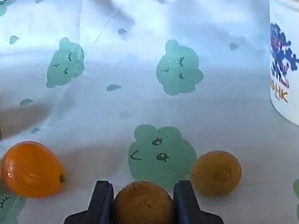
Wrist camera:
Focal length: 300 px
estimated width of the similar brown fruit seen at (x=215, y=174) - 3 cm
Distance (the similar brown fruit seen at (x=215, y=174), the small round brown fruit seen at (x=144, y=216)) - 7 cm
